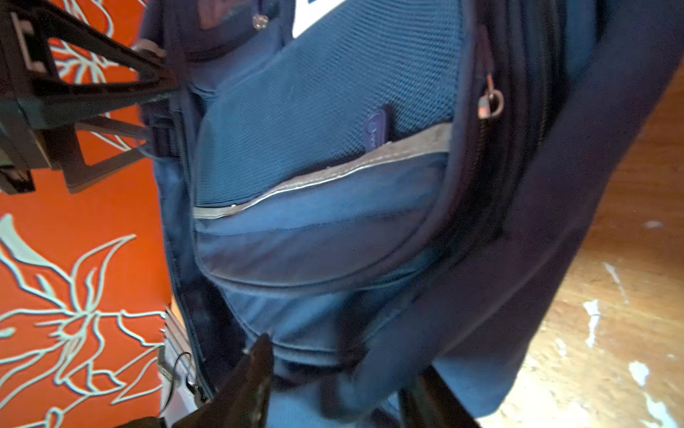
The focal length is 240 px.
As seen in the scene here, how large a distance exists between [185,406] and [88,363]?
0.221 m

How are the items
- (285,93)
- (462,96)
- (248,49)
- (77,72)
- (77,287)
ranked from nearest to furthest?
1. (462,96)
2. (285,93)
3. (248,49)
4. (77,72)
5. (77,287)

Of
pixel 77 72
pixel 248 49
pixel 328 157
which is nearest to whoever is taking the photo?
pixel 328 157

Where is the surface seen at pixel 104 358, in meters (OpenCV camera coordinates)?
(-0.489, 0.307, 0.511)

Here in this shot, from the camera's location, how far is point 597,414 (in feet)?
0.405

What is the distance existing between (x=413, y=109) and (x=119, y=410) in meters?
0.830

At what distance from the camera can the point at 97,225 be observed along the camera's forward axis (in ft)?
1.553

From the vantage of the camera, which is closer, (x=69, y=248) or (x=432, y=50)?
(x=432, y=50)

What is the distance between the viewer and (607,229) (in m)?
0.122

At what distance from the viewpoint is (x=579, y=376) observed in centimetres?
12.8

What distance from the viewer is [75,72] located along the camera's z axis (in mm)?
425

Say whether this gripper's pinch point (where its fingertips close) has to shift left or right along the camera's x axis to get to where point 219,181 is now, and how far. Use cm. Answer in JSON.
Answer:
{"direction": "left", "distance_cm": 9.2}

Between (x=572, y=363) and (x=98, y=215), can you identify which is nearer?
(x=572, y=363)

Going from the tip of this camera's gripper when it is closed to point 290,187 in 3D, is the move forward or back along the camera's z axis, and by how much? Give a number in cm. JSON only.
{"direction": "forward", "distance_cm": 3.7}

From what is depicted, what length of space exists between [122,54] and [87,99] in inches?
1.67

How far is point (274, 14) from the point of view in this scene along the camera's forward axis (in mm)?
181

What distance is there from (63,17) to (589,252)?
1.002 feet

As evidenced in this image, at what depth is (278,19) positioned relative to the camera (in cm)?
17.6

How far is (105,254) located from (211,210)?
47.2 centimetres

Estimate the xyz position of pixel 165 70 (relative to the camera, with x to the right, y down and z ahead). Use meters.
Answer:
(-0.113, -0.085, 0.161)

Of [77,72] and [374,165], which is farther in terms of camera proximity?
[77,72]

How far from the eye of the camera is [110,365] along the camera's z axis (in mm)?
519

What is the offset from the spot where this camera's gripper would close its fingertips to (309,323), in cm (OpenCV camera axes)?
(-1.2, 0.6, 2.9)

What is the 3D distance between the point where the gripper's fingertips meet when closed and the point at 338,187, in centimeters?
6.0

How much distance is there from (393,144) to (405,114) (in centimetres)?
1.3

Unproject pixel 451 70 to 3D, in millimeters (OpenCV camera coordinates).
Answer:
(42, -45, 85)

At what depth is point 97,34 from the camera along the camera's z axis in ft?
0.460
